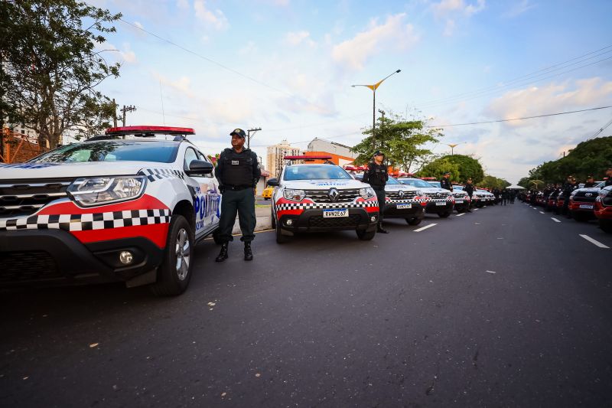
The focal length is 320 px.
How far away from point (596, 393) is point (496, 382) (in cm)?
45

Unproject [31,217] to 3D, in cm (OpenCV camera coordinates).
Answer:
(-183, 9, 213)

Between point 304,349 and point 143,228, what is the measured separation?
59.0 inches

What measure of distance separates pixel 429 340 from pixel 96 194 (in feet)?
8.41

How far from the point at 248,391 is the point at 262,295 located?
1427mm

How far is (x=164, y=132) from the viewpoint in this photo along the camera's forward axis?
4.85m

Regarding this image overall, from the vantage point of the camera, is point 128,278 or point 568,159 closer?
point 128,278

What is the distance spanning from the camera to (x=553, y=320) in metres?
2.51

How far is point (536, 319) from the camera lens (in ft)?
8.29

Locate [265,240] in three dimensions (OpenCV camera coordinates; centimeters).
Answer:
(-80, 72, 623)

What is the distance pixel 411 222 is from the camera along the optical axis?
360 inches

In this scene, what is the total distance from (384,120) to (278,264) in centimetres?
3173

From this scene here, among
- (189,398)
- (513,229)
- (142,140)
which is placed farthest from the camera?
(513,229)

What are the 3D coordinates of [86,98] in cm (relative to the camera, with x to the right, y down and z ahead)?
(-616, -297, 898)

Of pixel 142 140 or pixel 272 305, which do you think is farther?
pixel 142 140

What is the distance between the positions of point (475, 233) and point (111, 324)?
751cm

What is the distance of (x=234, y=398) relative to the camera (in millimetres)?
1574

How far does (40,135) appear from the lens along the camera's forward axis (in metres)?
8.60

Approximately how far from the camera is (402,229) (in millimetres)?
8102

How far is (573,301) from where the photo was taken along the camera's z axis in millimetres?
2945

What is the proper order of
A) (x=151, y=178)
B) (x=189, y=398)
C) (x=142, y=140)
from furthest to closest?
1. (x=142, y=140)
2. (x=151, y=178)
3. (x=189, y=398)

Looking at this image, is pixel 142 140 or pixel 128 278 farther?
pixel 142 140

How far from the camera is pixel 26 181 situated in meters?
2.27
